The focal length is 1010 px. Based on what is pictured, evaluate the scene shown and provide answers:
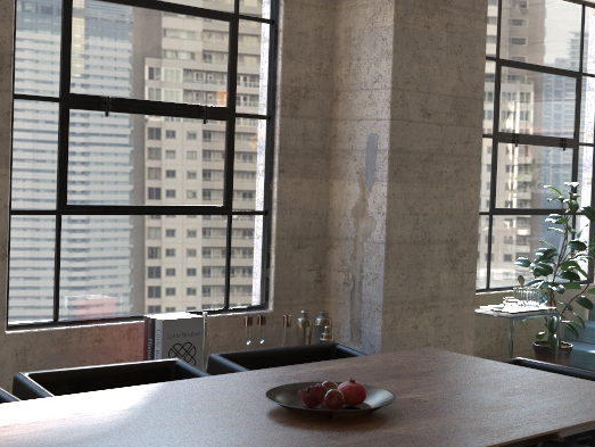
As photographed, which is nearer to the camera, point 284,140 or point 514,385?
point 514,385

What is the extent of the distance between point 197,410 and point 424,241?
3626 millimetres

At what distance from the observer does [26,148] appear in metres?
5.64

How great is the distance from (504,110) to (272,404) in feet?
17.3

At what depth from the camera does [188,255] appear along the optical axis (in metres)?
6.33

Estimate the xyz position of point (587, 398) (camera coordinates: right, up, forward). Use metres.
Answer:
(1.06, -0.64, 3.61)

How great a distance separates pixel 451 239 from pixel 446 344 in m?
0.73

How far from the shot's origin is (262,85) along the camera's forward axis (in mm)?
6604

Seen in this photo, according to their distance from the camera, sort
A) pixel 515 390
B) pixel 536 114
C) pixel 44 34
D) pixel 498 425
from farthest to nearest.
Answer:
pixel 536 114
pixel 44 34
pixel 515 390
pixel 498 425

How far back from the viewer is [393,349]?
660 cm

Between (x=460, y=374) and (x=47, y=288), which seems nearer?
(x=460, y=374)

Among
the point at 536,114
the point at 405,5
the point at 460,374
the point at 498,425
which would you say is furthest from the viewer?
the point at 536,114

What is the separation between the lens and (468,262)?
23.0 ft

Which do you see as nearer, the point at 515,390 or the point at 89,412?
the point at 89,412

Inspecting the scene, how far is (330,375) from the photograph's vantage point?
3925 millimetres

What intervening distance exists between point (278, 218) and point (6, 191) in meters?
1.83

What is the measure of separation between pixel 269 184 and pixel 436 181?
3.69ft

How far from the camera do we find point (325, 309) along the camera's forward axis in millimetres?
6960

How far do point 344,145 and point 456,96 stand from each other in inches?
33.4

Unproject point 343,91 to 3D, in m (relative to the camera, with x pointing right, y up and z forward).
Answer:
(0.31, 0.89, 6.81)

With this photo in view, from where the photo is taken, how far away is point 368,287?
21.7ft

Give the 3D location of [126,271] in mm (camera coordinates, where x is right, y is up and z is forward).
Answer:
(-998, -280, 6072)

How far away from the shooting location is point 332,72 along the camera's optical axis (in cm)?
688
